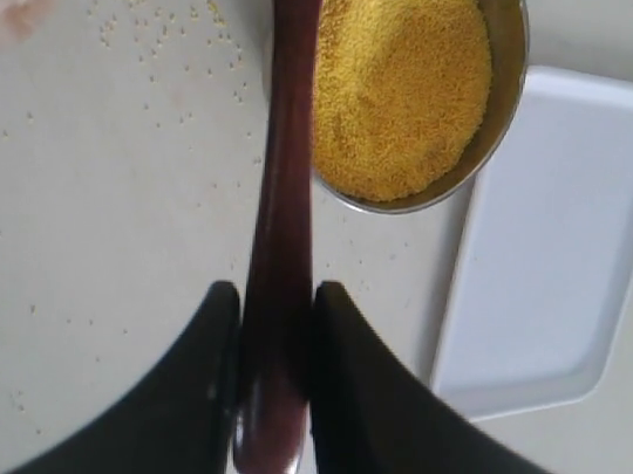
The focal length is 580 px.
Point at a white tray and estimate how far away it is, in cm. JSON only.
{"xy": [564, 196], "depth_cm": 43.9}
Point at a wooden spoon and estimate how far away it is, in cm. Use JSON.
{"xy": [274, 336], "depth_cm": 10.4}
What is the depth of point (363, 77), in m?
0.29
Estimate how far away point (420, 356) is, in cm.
41.5
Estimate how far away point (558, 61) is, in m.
0.40
